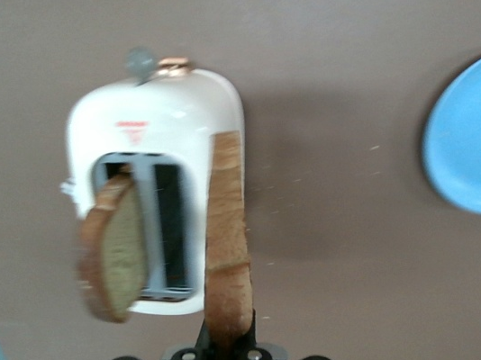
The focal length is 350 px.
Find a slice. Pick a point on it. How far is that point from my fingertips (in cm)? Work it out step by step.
Where the fingertips would meet: at (229, 328), depth ≈ 16.4 cm
Slice: at (113, 255), depth ≈ 26.2 cm
Ahead = object depth - fingertip depth = 26.2 - 16.4 = 9.8 cm
Right of the fingertips ≈ -9.3 cm
Down from the fingertips ≈ -1.8 cm
Straight-line distance = √(ahead² + right² + down²) = √(9.8² + (-9.3)² + (-1.8)²) = 13.6 cm
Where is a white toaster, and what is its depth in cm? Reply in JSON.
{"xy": [155, 124], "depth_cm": 26.7}
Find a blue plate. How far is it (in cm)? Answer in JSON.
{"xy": [479, 139], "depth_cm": 40.8}
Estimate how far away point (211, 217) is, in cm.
15.9
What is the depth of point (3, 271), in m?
0.541
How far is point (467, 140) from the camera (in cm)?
41.0
